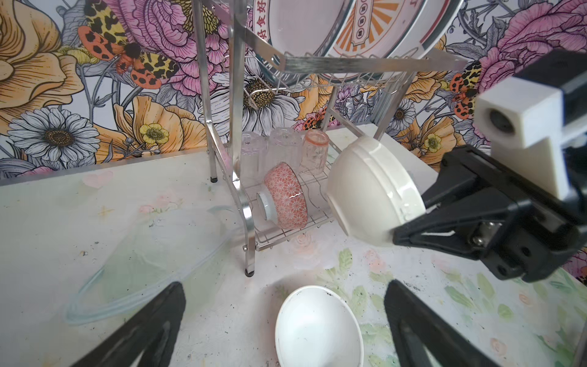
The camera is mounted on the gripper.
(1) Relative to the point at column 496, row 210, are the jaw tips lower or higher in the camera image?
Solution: Lower
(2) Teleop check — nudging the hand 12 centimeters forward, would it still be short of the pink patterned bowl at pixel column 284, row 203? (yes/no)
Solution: Yes
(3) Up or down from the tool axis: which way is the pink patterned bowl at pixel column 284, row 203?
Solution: Down
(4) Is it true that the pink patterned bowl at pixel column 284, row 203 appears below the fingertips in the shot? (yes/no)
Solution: No
